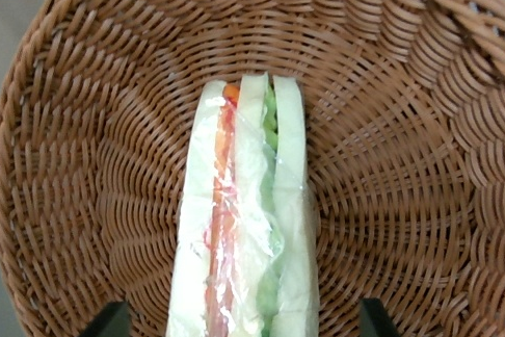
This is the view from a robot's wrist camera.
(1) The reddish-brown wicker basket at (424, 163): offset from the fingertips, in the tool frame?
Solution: 8.9 centimeters right / 4.3 centimeters up / 4.3 centimeters forward
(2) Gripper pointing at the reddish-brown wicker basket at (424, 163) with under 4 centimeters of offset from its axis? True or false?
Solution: false
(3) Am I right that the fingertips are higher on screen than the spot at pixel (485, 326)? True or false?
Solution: true
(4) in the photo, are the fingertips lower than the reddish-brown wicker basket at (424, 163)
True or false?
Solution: true
